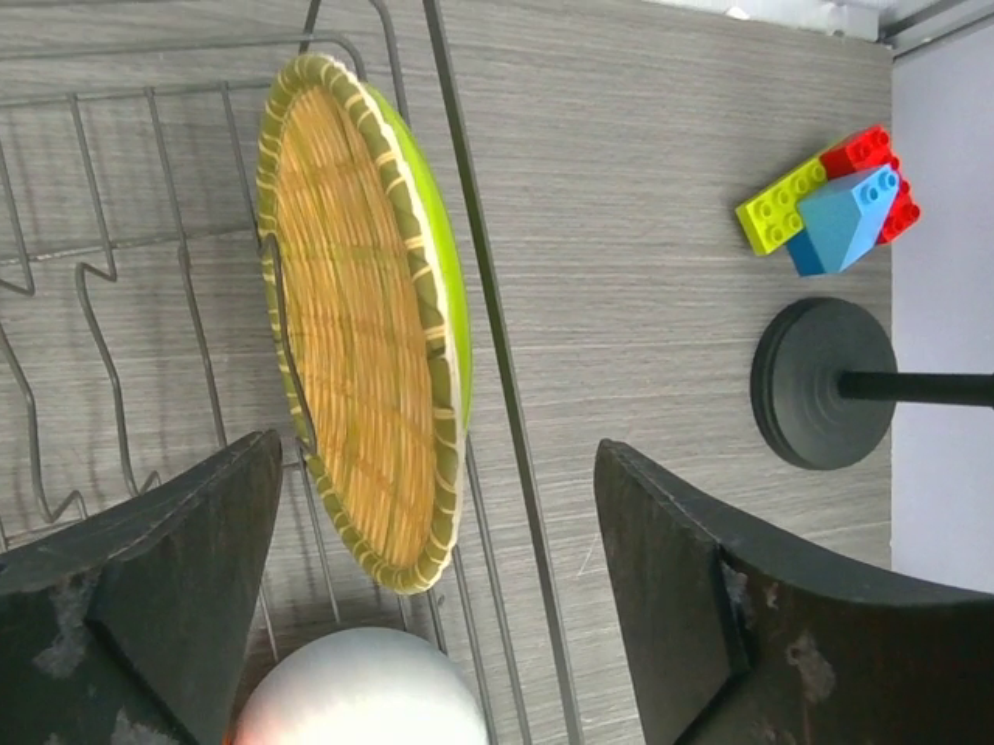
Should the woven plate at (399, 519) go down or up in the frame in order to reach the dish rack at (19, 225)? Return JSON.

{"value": "up"}

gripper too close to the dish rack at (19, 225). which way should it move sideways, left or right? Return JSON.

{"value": "right"}

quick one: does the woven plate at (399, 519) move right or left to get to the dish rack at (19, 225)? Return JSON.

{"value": "left"}

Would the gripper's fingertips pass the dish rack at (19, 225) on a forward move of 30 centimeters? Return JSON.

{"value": true}

